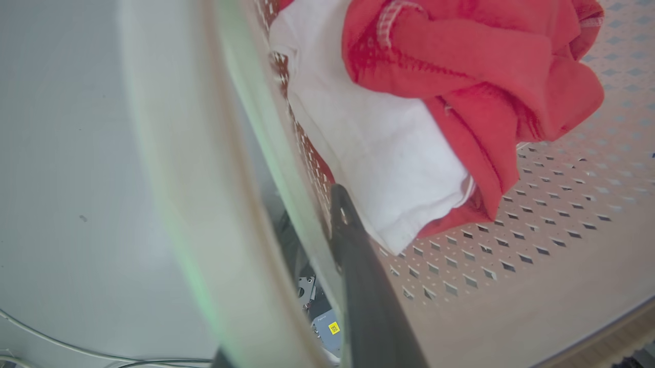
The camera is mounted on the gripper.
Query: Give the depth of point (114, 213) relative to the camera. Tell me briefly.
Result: By my estimate, point (114, 213) is 17.7 inches from the camera.
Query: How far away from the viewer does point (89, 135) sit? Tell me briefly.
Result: Point (89, 135) lies at roughly 15.4 inches from the camera.
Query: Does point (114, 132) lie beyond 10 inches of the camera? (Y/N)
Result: Y
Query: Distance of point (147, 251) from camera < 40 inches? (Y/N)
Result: Y
